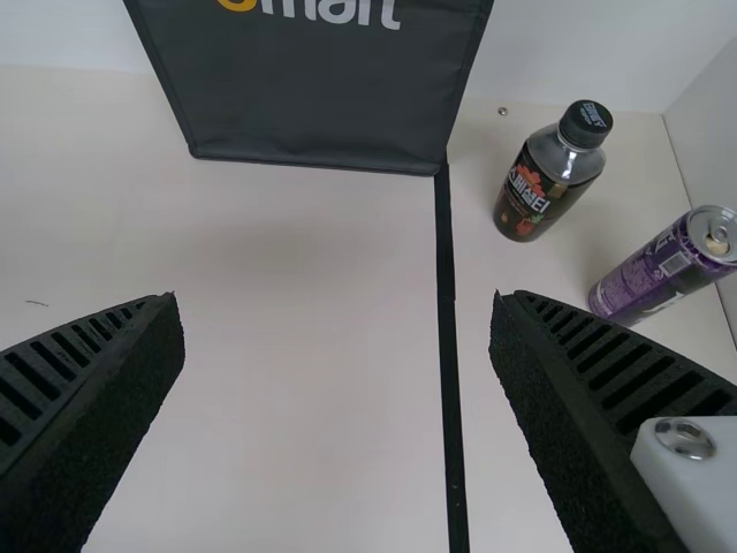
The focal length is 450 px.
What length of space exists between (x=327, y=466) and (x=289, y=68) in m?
0.360

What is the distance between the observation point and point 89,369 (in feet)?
0.264

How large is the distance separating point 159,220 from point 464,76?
1.141ft

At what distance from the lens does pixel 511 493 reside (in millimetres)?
399

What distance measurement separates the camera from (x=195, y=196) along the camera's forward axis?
0.506 meters

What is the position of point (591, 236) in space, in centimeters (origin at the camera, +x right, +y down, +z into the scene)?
(25.9, -4.6, 52.5)

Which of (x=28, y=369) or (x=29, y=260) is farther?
(x=29, y=260)

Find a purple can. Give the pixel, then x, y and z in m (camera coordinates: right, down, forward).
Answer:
(662, 271), at (0.247, -0.004, 0.378)

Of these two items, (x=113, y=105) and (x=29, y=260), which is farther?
(x=113, y=105)

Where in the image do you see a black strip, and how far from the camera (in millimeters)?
(448,301), 475 millimeters

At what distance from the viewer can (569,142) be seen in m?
0.392

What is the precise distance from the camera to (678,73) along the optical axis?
0.564 m

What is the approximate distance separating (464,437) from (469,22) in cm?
36.0

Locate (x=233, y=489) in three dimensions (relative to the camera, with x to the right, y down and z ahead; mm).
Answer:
(-117, 182, 385)

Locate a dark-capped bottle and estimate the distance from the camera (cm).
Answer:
[549, 174], 41.0 cm

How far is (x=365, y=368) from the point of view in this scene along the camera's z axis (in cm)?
43.8

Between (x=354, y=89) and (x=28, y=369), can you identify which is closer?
(x=28, y=369)

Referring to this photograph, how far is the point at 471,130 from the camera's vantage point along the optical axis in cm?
58.0

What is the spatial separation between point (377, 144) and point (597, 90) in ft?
1.053

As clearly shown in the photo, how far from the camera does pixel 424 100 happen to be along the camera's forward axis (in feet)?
1.458
